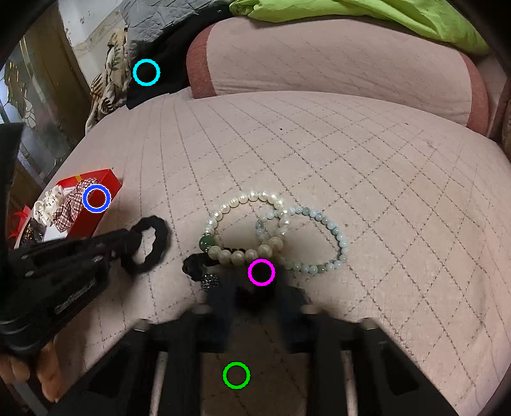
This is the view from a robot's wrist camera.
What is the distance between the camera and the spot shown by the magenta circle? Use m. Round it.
0.12
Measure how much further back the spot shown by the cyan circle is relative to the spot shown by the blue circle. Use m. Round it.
0.23
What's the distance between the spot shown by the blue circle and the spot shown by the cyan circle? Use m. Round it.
0.51
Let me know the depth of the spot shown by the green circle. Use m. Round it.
0.09
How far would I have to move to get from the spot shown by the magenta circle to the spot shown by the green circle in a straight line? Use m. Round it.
0.07
